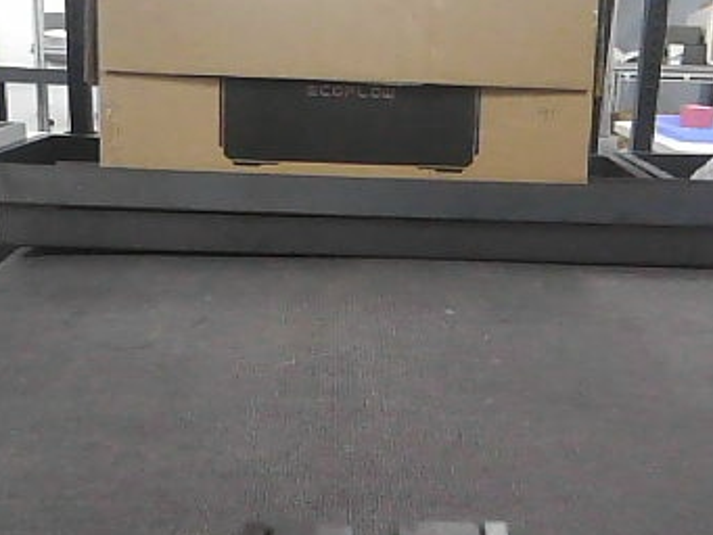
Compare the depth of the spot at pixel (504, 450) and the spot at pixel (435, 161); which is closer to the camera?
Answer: The spot at pixel (504, 450)
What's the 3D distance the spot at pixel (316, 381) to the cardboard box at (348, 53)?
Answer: 14.6 inches
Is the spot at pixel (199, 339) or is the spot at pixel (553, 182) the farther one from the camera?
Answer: The spot at pixel (553, 182)
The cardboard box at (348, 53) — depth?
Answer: 36.0 inches
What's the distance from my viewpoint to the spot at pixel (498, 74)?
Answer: 36.2 inches
